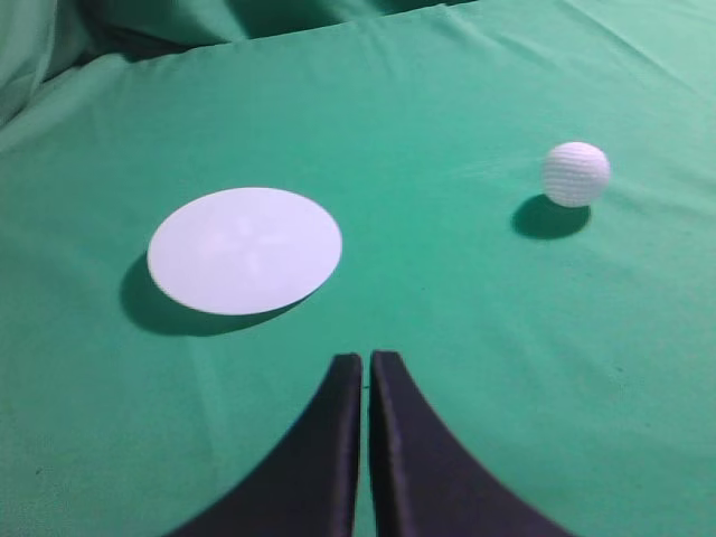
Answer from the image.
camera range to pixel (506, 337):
281 millimeters
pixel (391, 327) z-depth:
294 millimeters
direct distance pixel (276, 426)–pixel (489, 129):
293 millimeters
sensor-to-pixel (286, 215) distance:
372 millimeters
